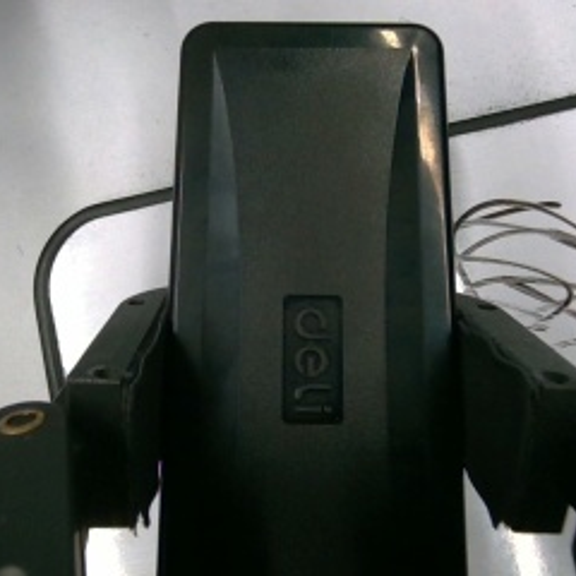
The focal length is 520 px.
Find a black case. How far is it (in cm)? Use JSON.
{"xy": [313, 397], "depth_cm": 7.7}
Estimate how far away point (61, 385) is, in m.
0.117
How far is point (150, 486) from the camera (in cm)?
7.3
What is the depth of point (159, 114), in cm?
13.1
